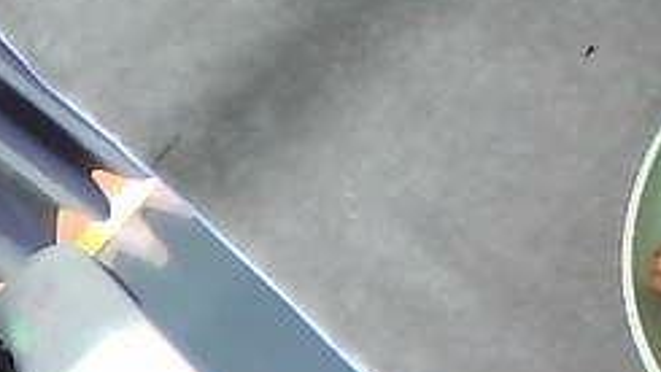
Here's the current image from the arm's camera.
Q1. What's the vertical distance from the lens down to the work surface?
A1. 34.5 centimeters

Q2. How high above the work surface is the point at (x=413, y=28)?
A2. 0.0 centimeters

